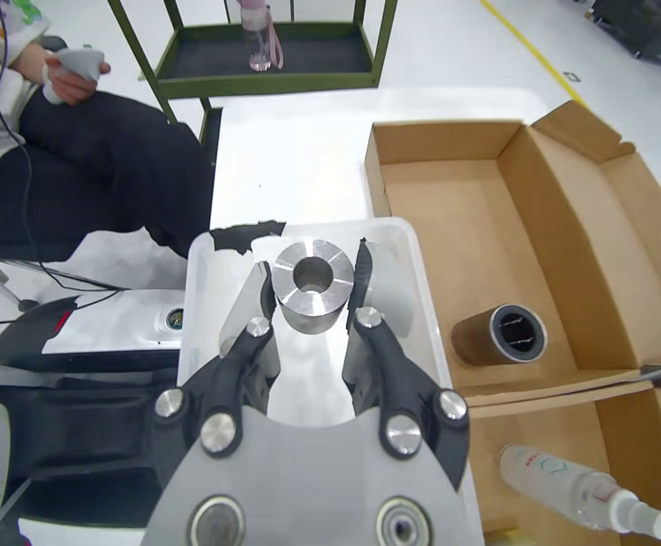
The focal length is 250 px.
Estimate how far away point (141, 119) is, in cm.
39.2
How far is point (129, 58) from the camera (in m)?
1.479
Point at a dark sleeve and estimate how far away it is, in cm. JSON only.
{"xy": [498, 337], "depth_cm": 20.1}
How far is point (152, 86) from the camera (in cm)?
67.7
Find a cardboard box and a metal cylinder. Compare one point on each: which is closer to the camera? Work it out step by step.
Cardboard box: pixel (465, 216), depth ≈ 32.6 cm
Metal cylinder: pixel (312, 301), depth ≈ 11.0 cm
Compare the depths: 11.0 < 32.6
Closer to the camera: metal cylinder
